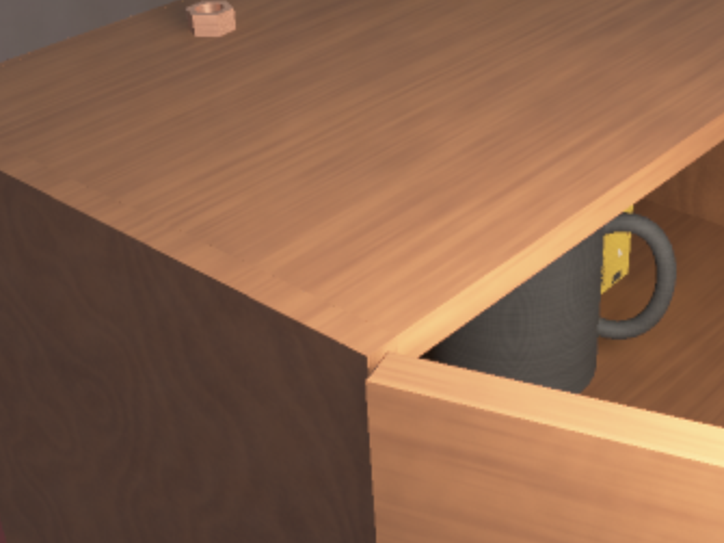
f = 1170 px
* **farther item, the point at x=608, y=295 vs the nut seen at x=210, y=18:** The point at x=608, y=295.
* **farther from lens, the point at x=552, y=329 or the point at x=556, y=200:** The point at x=552, y=329.
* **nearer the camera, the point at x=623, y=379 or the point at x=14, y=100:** The point at x=14, y=100.
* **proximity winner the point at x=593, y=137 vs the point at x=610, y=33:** The point at x=593, y=137.
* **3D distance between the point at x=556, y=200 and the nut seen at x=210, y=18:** 21.2 cm.
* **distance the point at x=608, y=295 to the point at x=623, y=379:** 8.0 cm.
